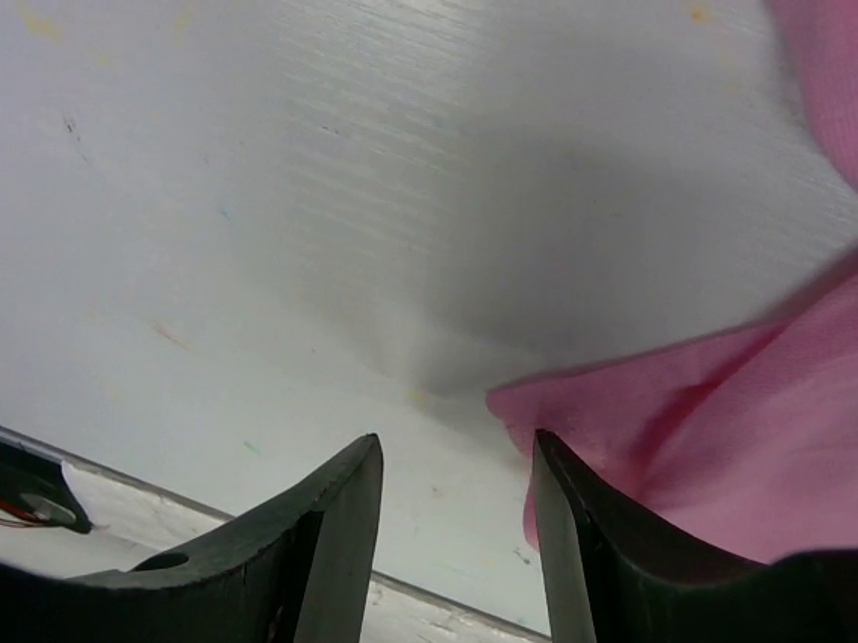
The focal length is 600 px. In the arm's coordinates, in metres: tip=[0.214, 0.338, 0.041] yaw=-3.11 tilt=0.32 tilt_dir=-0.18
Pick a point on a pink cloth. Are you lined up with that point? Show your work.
Pink cloth: pixel (802, 431)
Going straight down, the gripper lands at: (474, 404)
Error right in the picture ≈ 0.075 m
Error up in the picture ≈ 0.021 m, after correcting for the viewing angle (in raw pixels, the point is below the landing spot)
Picture right, in the arm's axes = (cos(yaw), sin(yaw)) = (cos(-3.11), sin(-3.11)) = (-1.000, -0.032)
Picture up, in the arm's axes = (-sin(yaw), cos(yaw)) = (0.032, -1.000)
Move = error right × picture right + error up × picture up = 0.075 × (-1.000, -0.032) + 0.021 × (0.032, -1.000) = (-0.074, -0.023) m
New position = tip + move = (0.214, 0.338) + (-0.074, -0.023) = (0.140, 0.315) m
Length of the move = √((-0.074)² + (-0.023)²) = 0.077 m
Lined up (within 0.02 m)? 0.077 ≥ 0.02, so no
